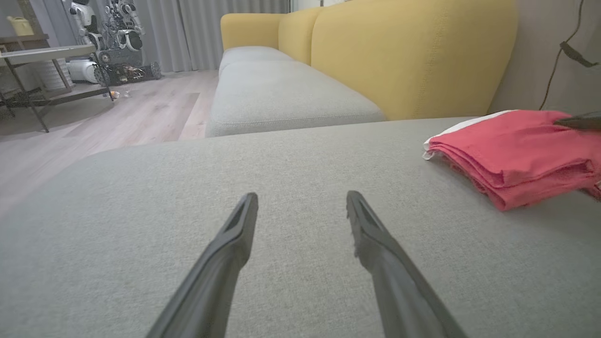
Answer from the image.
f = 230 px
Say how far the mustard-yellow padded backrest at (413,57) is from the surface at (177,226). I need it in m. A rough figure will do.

They're about 0.73 m apart.

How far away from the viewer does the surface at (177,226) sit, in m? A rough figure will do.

Maybe 0.24 m.

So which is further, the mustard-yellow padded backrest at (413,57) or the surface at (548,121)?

Probably the mustard-yellow padded backrest at (413,57).

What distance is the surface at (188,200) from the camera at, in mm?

The depth is 275 mm.

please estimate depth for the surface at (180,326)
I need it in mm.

57 mm.

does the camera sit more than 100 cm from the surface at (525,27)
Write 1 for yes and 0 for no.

0

